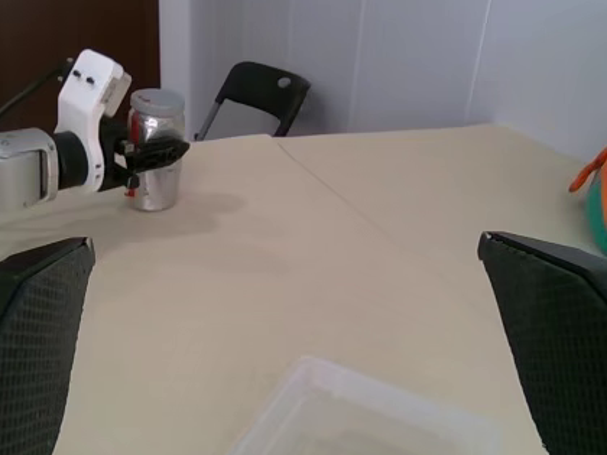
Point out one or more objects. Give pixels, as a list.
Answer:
- small clear cylinder (158, 187)

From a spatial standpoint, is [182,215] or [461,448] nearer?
[461,448]

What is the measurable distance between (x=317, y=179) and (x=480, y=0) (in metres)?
0.491

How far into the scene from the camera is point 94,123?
1.452 ft

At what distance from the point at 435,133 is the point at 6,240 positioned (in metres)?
0.637

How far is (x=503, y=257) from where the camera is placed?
10.0 centimetres

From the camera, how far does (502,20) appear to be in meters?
0.908

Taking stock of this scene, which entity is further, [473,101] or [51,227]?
[473,101]

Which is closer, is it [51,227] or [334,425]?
[334,425]

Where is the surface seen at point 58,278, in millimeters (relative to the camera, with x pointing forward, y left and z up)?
(82, 36, -7)

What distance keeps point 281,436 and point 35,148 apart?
27.5 cm

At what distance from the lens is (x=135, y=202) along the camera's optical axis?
0.534 metres

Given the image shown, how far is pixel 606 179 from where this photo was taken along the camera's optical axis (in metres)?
0.567

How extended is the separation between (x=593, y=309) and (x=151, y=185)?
484 millimetres

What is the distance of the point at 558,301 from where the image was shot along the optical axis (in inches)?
3.23

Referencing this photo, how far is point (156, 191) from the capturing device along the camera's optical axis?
52.8 cm

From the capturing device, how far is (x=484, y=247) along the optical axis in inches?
4.22

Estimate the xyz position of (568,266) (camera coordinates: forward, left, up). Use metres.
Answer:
(0.082, -0.036, -0.005)
